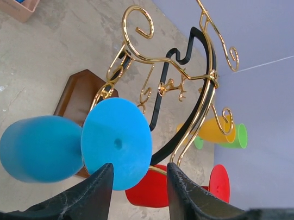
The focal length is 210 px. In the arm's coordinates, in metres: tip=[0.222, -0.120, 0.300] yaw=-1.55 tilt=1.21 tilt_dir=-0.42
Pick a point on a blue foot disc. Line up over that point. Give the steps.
Blue foot disc: pixel (116, 144)
Spot straight below the gripper: (64, 168)
Error right in the picture ≈ 0.000 m
Error up in the picture ≈ 0.019 m
Picture right, in the arm's axes = (cos(yaw), sin(yaw)) = (cos(-1.55), sin(-1.55)) = (0.021, -1.000)
Picture up, in the arm's axes = (-sin(yaw), cos(yaw)) = (1.000, 0.021)
Move = error right · picture right + error up · picture up = 0.000 · (0.021, -1.000) + 0.019 · (1.000, 0.021) = (0.019, 0.000) m
Target = tip + move = (0.222, -0.120) + (0.019, 0.000) = (0.241, -0.120) m
Distance to move = √(0.019² + 0.000²) = 0.019 m
Lined up to begin with (within 0.02 m)? 0.019 < 0.02, so yes
